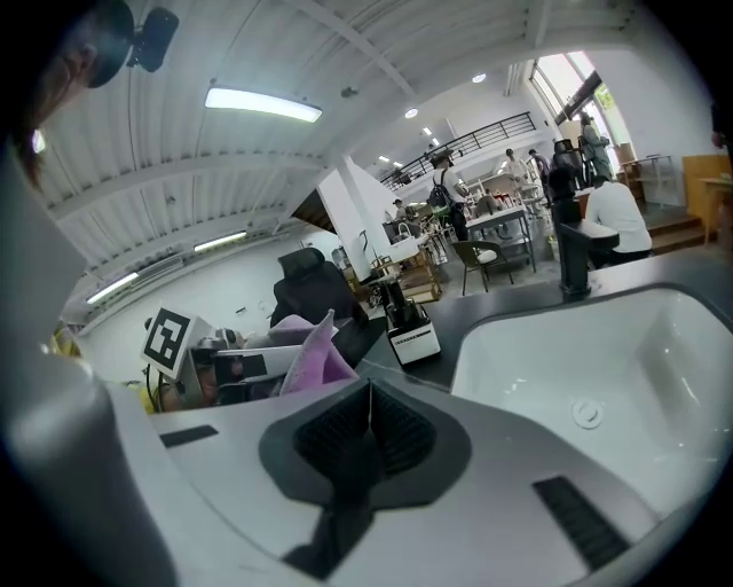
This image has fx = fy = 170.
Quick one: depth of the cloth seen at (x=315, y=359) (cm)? 16.0
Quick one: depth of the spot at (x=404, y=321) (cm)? 24.6
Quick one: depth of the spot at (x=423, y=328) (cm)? 23.3
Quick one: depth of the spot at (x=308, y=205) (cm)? 395.0
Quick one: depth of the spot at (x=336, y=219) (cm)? 338.2
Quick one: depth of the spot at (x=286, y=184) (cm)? 294.5
